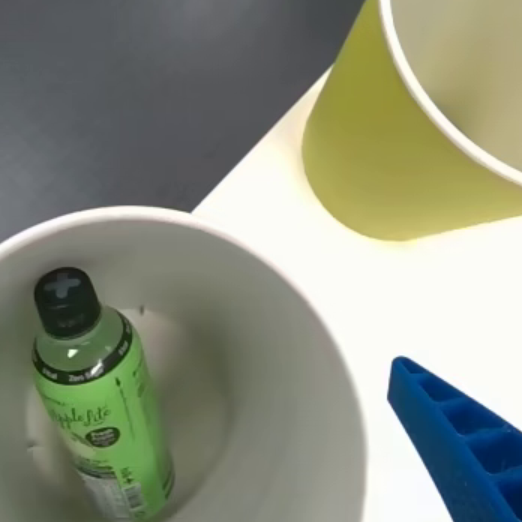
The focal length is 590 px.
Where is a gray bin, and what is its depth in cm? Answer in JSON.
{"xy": [267, 507], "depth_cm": 33.3}
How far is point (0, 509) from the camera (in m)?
0.339
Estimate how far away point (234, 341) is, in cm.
40.5
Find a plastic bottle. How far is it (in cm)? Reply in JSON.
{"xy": [99, 416], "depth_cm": 31.5}
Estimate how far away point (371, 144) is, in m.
0.371
